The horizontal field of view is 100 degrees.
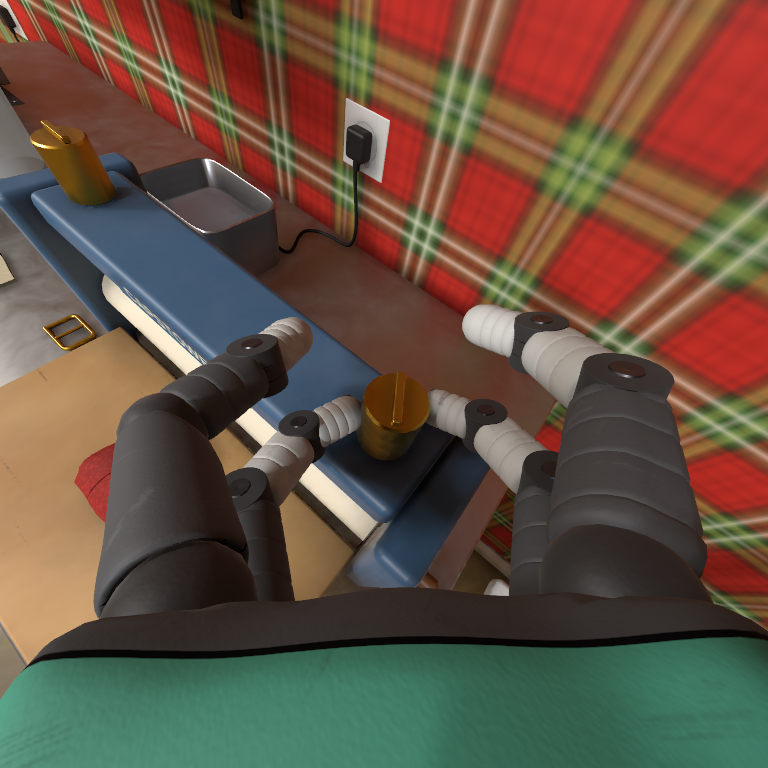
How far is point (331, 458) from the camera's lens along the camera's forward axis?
0.149 m

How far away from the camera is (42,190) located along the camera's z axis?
214mm

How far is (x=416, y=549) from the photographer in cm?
13.4

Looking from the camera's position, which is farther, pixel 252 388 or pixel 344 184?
pixel 344 184

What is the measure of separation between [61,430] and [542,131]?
1.761 ft

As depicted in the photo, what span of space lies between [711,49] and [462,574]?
51.74 inches

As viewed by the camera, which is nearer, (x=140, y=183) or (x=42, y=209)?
(x=42, y=209)

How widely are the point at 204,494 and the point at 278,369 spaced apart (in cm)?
5.5

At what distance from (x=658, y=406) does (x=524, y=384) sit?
18.50 inches

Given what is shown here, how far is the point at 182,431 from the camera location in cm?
6.7

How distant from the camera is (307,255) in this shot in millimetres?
584

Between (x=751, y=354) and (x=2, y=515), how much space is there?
690 mm

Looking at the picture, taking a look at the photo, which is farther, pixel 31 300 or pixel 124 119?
pixel 124 119

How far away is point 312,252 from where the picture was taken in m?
0.590

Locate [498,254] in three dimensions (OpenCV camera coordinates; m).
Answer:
(0.165, -0.186, 0.459)

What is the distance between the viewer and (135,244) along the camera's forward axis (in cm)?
20.1

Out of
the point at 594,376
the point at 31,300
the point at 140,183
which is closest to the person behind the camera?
the point at 594,376

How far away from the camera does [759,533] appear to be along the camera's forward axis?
470 millimetres

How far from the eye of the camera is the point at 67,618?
0.198 m

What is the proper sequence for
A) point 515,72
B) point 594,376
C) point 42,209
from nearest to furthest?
point 594,376, point 42,209, point 515,72

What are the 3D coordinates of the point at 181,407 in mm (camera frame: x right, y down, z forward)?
(-49, 6, 77)

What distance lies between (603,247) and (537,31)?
219 millimetres

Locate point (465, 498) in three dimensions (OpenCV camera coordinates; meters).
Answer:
(0.038, 0.054, 0.149)
